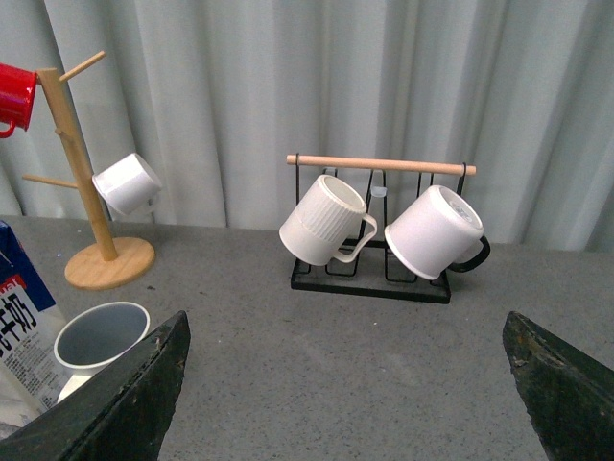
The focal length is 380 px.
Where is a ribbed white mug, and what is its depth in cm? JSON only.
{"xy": [325, 221], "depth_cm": 47.2}
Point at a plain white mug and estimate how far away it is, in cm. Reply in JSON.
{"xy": [434, 231], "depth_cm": 45.0}
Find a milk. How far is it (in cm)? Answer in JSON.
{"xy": [19, 327], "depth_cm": 32.3}
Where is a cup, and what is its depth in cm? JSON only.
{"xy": [97, 340], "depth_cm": 38.2}
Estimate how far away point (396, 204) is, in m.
0.58
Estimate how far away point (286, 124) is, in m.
0.59
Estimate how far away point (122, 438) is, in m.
0.07
